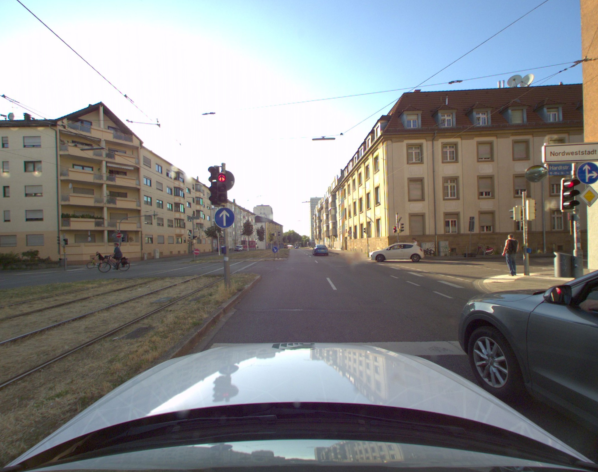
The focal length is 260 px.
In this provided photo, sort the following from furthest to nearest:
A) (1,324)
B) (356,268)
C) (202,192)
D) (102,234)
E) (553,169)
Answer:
(202,192) > (102,234) > (356,268) > (553,169) > (1,324)

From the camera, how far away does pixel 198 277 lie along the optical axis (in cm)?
1197

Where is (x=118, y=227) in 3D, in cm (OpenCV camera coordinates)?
(-2213, -105, 3141)

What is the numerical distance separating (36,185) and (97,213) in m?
6.26

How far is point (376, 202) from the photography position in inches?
1137

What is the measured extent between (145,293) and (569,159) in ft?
41.7

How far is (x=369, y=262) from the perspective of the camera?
20649 mm

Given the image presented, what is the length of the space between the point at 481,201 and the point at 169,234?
4275cm

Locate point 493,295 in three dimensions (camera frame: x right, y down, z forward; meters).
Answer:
(2.06, 0.63, 2.83)

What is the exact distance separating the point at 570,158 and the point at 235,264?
1826cm

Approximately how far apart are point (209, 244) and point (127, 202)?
31.0 metres

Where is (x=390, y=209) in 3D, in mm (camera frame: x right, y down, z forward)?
(8709, -2497, 25423)

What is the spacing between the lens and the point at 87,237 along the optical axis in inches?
1215

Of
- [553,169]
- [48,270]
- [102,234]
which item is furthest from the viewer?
[102,234]

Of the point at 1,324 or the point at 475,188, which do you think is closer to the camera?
the point at 1,324

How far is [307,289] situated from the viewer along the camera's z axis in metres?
8.58

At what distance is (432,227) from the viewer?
2530 cm

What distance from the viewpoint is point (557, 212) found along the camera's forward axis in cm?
2573

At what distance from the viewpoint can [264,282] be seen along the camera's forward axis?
10300mm

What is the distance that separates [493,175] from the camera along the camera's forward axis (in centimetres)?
2552

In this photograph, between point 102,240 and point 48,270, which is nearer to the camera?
point 48,270

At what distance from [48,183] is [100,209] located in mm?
5405

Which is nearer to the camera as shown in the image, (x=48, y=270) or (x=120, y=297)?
(x=120, y=297)
